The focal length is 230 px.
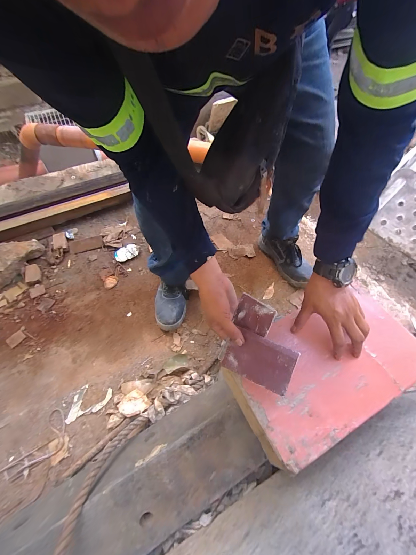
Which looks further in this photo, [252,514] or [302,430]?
[252,514]

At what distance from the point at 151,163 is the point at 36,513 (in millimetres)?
773

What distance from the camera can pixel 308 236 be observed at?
1083 millimetres

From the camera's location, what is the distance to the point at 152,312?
857mm

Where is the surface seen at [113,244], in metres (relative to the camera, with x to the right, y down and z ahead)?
(-0.406, -0.142, 1.003)

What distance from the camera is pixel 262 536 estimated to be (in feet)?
1.14

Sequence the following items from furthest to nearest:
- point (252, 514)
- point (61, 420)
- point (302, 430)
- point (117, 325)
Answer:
point (117, 325) → point (61, 420) → point (252, 514) → point (302, 430)

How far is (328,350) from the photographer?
0.47m

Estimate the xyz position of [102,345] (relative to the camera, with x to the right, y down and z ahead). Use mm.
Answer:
(-356, 231, 786)

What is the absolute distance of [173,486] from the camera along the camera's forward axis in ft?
1.62

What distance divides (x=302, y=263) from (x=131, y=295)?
669 mm

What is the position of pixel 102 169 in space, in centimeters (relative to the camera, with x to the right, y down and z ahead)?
(-59.7, -61.4, 131.8)

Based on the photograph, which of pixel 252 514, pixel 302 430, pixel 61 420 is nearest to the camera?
pixel 302 430

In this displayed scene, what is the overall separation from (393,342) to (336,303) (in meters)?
0.17

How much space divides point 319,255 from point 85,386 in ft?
2.46

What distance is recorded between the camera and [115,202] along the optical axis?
1123 mm

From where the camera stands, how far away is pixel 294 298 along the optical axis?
906 mm

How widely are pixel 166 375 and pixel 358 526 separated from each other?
22.11 inches

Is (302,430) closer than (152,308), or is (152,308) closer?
(302,430)

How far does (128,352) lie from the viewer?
2.556 feet

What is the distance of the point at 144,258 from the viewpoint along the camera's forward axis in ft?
3.23

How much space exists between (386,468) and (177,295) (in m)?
0.63

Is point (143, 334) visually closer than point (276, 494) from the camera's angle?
No
